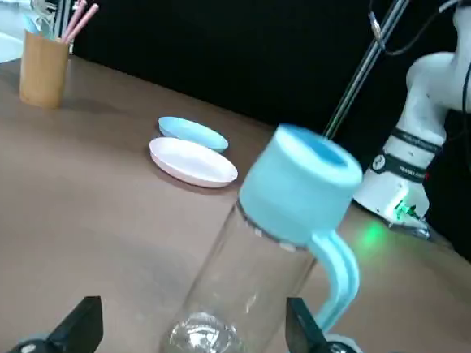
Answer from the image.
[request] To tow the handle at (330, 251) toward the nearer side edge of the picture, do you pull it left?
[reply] no
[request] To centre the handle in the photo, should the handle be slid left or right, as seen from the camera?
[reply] left
